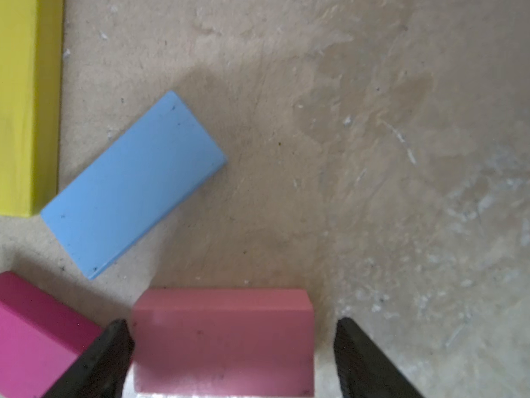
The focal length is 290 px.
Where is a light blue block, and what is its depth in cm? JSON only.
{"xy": [163, 157], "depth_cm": 9.5}
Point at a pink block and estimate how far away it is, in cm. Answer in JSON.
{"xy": [20, 337], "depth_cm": 10.1}
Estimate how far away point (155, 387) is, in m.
0.095
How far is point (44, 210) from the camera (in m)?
0.099
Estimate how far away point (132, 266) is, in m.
0.112
